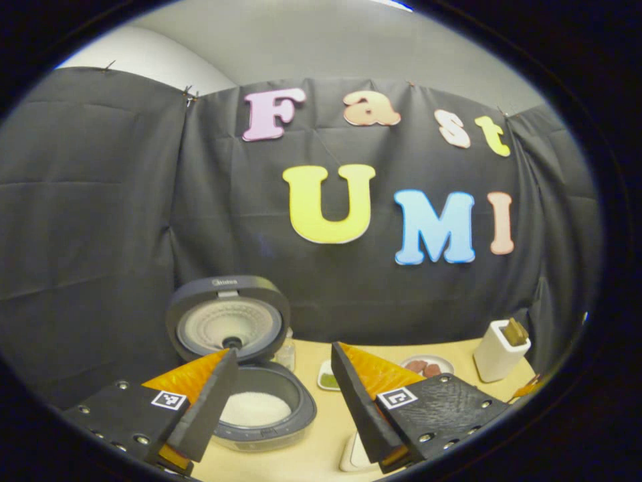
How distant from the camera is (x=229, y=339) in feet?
1.236

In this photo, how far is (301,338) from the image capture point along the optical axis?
2.849ft

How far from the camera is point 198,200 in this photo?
799mm

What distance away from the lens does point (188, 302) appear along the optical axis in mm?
287

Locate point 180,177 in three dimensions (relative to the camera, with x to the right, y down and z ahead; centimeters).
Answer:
(-63.8, -35.2, 80.0)

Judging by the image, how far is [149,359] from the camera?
561mm

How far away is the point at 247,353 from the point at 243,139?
96.9 cm

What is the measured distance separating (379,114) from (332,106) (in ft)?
0.734

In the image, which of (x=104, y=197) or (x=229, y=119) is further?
(x=229, y=119)

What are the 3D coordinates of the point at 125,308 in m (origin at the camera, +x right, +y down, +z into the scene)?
(-0.746, 0.301, 0.529)

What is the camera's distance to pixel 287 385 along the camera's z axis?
37.0cm

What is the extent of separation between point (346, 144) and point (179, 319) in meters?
0.893

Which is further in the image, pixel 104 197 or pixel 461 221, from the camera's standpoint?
pixel 461 221

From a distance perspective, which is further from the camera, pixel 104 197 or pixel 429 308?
pixel 429 308

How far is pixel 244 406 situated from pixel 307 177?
0.894 metres

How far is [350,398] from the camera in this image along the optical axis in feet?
0.272

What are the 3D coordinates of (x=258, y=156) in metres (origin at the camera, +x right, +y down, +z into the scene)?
(-0.262, -0.427, 0.851)

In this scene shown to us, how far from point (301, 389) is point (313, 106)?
117.2cm

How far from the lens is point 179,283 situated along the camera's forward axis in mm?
809

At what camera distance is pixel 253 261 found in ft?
2.796

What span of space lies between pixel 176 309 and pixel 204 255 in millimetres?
608
